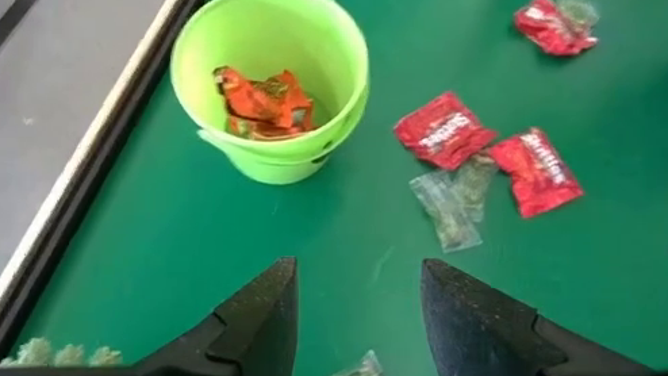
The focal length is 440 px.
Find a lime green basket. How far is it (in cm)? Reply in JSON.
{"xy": [273, 27], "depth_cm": 38.5}
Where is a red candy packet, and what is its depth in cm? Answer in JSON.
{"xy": [548, 188], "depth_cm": 41.8}
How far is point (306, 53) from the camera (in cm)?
40.4
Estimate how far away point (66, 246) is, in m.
0.393
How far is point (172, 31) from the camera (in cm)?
46.5
